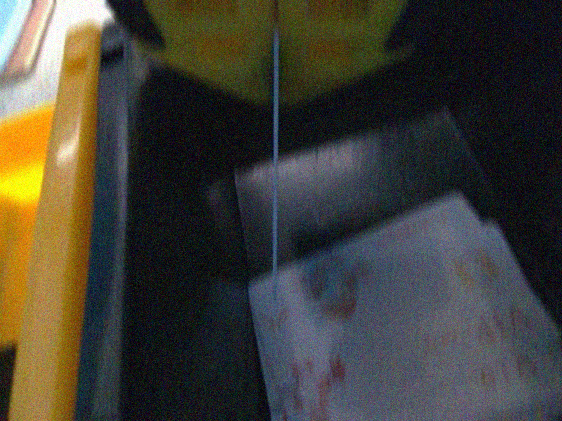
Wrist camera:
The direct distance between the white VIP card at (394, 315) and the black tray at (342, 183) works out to 6 cm.
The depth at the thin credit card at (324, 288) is 13 cm.
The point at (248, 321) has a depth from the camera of 13 cm.
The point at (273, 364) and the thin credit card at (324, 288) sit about 3 cm from each other.
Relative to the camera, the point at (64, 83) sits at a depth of 9 cm.
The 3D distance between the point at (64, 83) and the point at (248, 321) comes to 9 cm.
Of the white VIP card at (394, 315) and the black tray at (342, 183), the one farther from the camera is the black tray.
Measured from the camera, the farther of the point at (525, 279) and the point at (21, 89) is the point at (21, 89).
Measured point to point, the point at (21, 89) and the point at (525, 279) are 31 cm apart.
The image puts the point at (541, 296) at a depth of 11 cm.
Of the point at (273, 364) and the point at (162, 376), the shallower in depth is the point at (162, 376).
